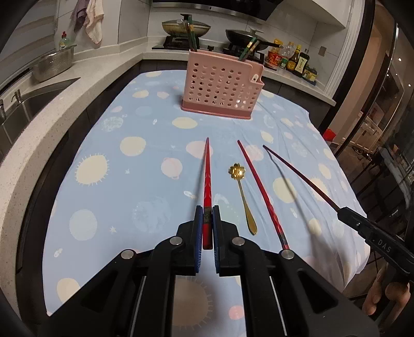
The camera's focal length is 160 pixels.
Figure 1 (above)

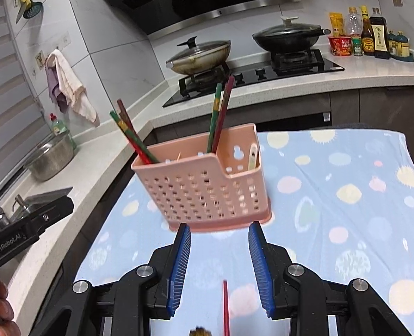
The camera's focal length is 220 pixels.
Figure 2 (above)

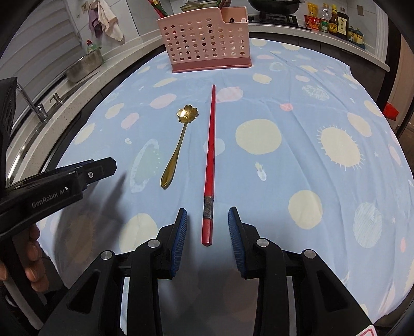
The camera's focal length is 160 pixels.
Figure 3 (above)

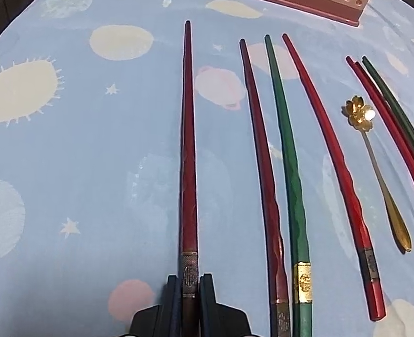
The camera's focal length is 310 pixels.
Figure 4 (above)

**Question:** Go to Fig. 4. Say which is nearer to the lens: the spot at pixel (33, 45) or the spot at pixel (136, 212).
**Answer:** The spot at pixel (136, 212)

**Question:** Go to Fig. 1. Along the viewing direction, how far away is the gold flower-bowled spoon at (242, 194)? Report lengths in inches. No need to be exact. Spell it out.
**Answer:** Nine inches

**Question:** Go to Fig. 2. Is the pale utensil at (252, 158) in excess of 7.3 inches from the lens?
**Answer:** Yep

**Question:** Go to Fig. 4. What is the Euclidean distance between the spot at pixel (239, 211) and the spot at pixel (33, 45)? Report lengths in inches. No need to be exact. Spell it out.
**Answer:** Eight inches

